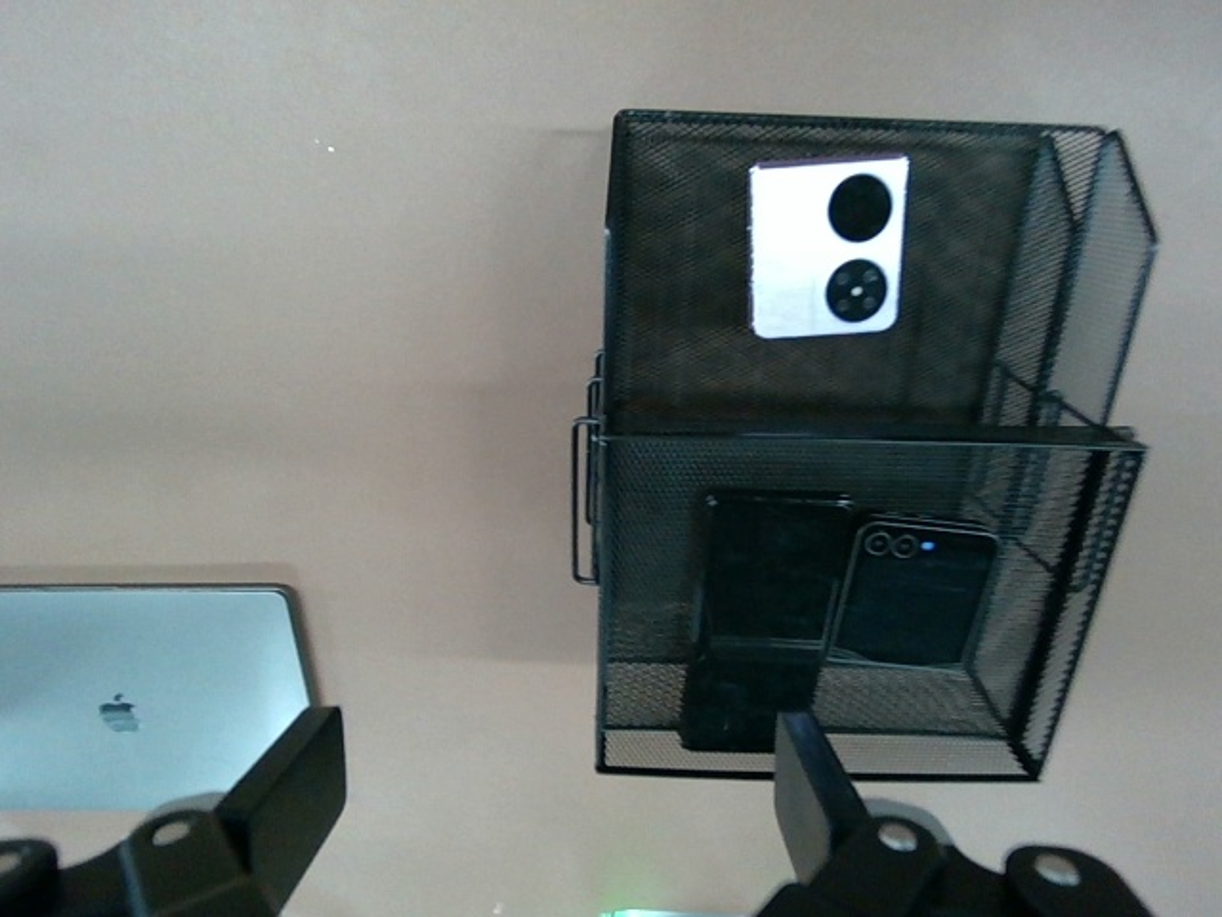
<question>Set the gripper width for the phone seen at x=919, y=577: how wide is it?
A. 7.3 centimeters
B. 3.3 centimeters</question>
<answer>A. 7.3 centimeters</answer>
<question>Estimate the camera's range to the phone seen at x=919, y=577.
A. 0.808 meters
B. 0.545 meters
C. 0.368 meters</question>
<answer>C. 0.368 meters</answer>
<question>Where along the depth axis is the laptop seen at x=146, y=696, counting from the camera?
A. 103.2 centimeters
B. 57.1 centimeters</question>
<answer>B. 57.1 centimeters</answer>
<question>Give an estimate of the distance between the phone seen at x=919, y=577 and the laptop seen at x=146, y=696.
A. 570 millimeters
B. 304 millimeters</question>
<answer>A. 570 millimeters</answer>
